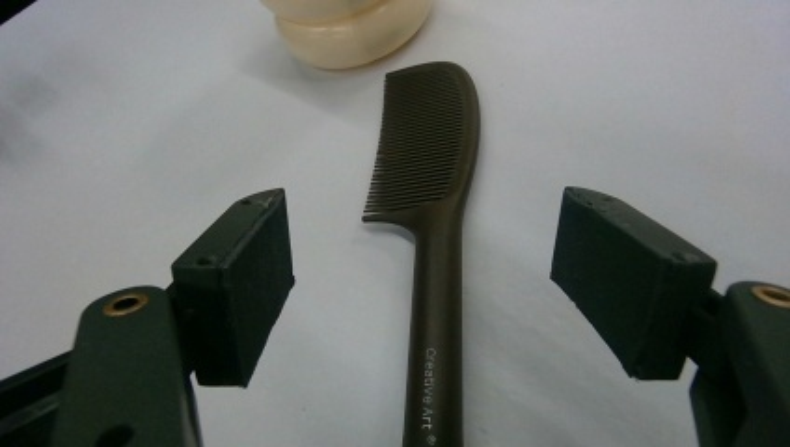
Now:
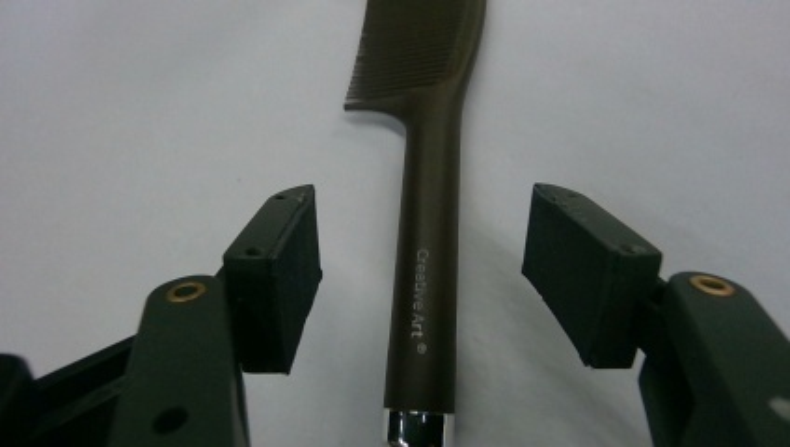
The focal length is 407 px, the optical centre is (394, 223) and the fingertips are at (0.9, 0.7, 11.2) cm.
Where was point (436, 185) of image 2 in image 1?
[442, 289]
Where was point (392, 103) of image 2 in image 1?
[403, 215]
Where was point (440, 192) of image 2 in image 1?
[445, 295]
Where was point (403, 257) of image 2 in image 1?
[413, 354]
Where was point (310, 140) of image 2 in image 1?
[332, 247]
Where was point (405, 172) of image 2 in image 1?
[415, 276]
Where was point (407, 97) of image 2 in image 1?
[416, 210]
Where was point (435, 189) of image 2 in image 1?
[440, 292]
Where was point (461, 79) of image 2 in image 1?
[460, 195]
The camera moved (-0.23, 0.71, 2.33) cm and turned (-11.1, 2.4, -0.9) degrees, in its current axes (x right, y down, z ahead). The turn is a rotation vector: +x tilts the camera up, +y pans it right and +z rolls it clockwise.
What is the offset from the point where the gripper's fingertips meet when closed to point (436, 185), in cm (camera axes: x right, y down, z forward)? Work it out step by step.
In image 1: (442, 289)
Lens distortion: small
Without the rotation = (442, 289) rotated by (11.1, -2.4, 0.9) degrees = (424, 210)
Parallax in y = 210 - 185 = 25 px
Pixels from centre = 210 - 223 = -13 px
Depth = (focal length * move down - pixels from centre * move ahead) / parallax = (407 * 0.71 - (-13) * 2.33) / 25 = (288.97 - (-30.29)) / 25 = 319.26 / 25 = 12.8 cm
Right of the camera = (x - centre x) * depth / focal length = (436 - 394) * 12.8 / 407 = 1.3 cm
Down from the camera = (y - centre y) * depth / focal length = (185 - 223) * 12.8 / 407 = -1.2 cm
From the fingertips = (right, down, depth) - fingertips = (1.3, -1.2, 12.8) - (0.9, 0.7, 11.2) = (0.4, -1.9, 1.6) cm
Would closing now pinch that exact spot? no
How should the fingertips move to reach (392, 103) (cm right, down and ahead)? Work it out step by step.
In image 1: (403, 215)
Lens distortion: small
Without the rotation = (403, 215) rotated by (11.1, -2.4, 0.9) degrees = (387, 135)
Parallax in y = 135 - 103 = 32 px
Pixels from centre = 135 - 223 = -88 px
Depth = (focal length * move down - pixels from centre * move ahead) / parallax = (407 * 0.71 - (-88) * 2.33) / 32 = (288.97 - (-205.04)) / 32 = 494.01 / 32 = 15.4 cm
Right of the camera = (x - centre x) * depth / focal length = (392 - 394) * 15.4 / 407 = -0.1 cm
Down from the camera = (y - centre y) * depth / focal length = (103 - 223) * 15.4 / 407 = -4.5 cm
From the fingertips = (right, down, depth) - fingertips = (-0.1, -4.5, 15.4) - (0.9, 0.7, 11.2) = (-1.0, -5.2, 4.2) cm
Would closing now pinch that exact spot? no
